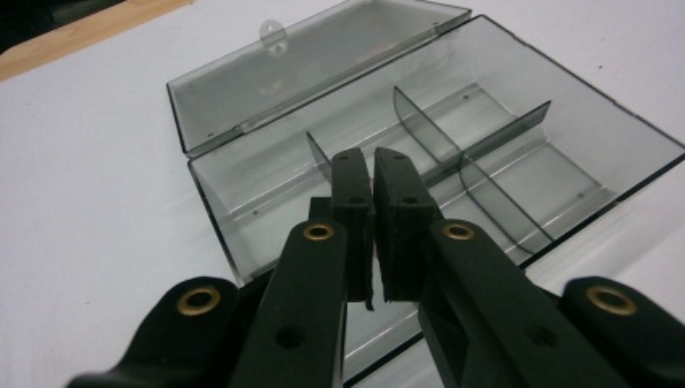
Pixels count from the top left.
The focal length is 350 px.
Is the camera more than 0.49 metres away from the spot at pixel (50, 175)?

No

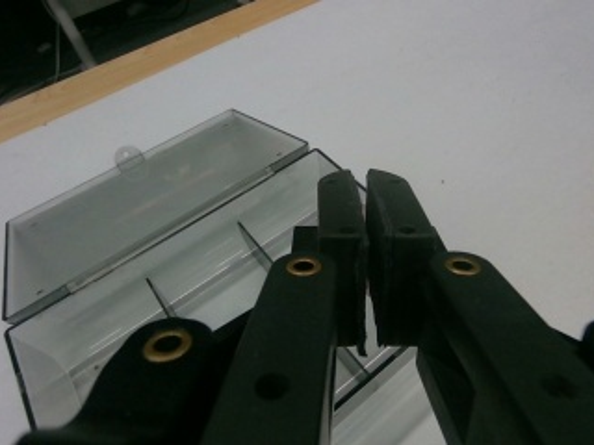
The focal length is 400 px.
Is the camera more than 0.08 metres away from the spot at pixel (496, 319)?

No

